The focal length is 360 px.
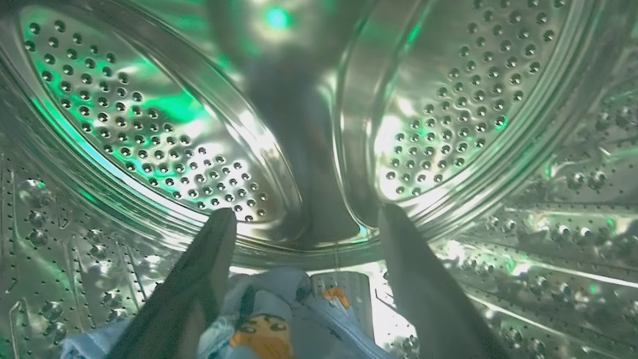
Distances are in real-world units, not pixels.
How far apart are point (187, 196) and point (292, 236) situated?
0.393 ft

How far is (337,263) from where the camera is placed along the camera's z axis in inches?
15.90

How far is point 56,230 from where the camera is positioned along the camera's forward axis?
0.310m

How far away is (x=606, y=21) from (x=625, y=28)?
0.046 ft

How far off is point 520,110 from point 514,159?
4.8cm

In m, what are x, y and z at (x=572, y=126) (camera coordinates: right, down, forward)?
(0.211, -0.044, 0.296)

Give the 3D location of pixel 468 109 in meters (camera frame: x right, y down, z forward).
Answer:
(0.134, -0.063, 0.321)

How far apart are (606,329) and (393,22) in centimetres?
25.9

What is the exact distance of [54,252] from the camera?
30.1cm

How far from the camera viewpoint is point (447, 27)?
11.00 inches

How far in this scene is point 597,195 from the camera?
26.6cm

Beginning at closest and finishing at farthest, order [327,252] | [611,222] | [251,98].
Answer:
1. [611,222]
2. [251,98]
3. [327,252]

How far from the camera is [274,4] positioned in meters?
0.281

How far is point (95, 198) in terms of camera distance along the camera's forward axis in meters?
0.351

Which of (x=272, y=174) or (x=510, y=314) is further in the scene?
(x=272, y=174)

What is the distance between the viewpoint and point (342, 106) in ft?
1.048

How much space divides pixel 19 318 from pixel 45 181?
0.120 metres

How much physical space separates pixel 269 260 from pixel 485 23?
0.306 m

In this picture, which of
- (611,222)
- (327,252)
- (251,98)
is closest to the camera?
(611,222)

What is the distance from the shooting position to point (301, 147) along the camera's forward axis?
347mm

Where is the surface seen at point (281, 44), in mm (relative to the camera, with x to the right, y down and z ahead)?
(-31, -113, 294)

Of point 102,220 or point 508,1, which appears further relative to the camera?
point 102,220
